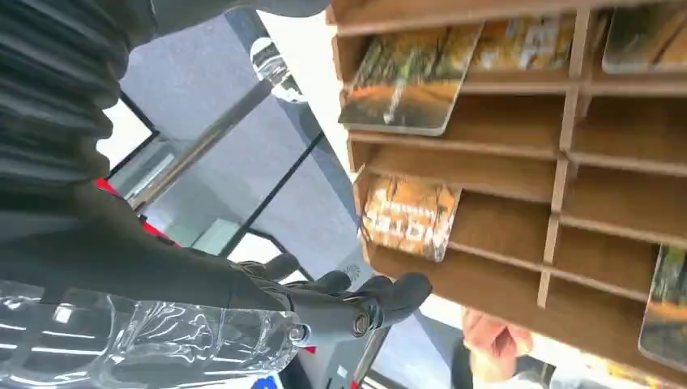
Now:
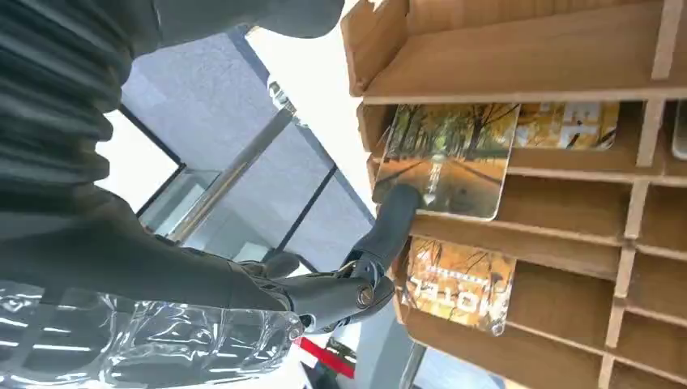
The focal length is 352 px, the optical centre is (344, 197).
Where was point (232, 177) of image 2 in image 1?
[205, 144]
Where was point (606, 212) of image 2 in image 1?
[545, 128]
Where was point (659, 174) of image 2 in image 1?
[586, 80]
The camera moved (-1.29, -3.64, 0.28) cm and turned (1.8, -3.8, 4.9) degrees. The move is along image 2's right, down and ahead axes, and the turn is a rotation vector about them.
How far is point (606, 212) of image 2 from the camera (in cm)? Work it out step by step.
Match in image 1: (545, 128)
Lens distortion: small
Without the rotation = (545, 128) rotated by (-1.8, 3.8, -4.9) degrees = (569, 118)
Disparity in y = 118 - 212 = -94 px
Pixels from centre = 118 - 197 = -79 px
Depth = (focal length × move down - pixels from centre × move ahead) / disparity = (352 × (-3.64) - (-79) × 0.28) / (-94) = (-1281.28 - (-22.12)) / (-94) = -1259.16 / (-94) = 13.4 cm
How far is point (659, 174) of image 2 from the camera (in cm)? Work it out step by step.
Match in image 1: (586, 80)
Lens distortion: small
Without the rotation = (586, 80) rotated by (-1.8, 3.8, -4.9) degrees = (608, 65)
Disparity in y = 65 - 174 = -109 px
Pixels from centre = 65 - 197 = -132 px
Depth = (focal length × move down - pixels from centre × move ahead) / disparity = (352 × (-3.64) - (-132) × 0.28) / (-109) = (-1281.28 - (-36.96)) / (-109) = -1244.32 / (-109) = 11.4 cm
